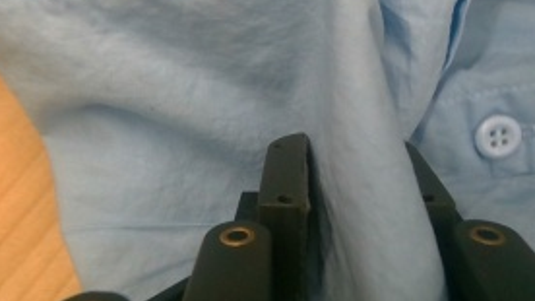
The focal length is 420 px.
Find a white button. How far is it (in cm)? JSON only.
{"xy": [499, 134], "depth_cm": 10.7}
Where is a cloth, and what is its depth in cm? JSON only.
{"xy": [196, 33], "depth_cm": 11.4}
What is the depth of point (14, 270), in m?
0.122
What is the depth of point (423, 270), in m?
0.069
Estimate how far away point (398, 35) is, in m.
0.111
